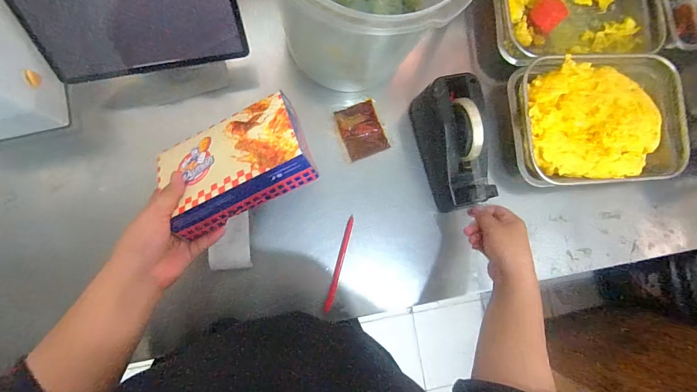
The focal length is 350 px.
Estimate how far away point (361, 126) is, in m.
0.567
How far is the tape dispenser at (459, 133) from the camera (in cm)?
53.1
